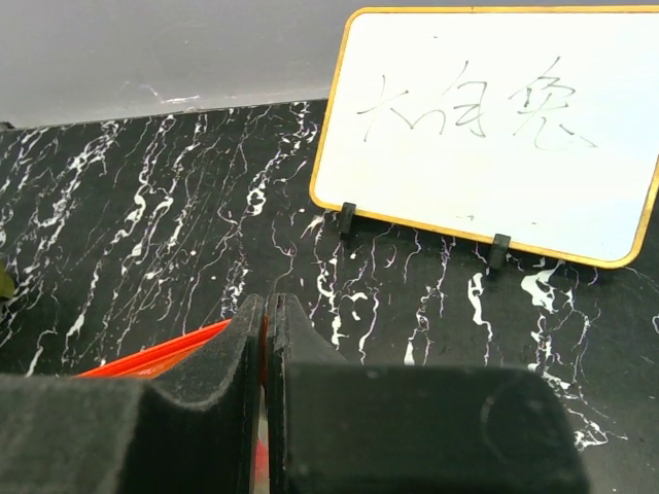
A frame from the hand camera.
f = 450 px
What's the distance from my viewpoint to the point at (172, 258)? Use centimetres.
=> 51.3 cm
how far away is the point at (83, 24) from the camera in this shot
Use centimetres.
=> 60.3 cm
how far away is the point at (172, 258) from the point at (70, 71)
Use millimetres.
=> 402 mm
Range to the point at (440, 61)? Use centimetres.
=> 43.4 cm
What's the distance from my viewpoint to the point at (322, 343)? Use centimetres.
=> 10.1 cm
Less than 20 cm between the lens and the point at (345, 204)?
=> Nope
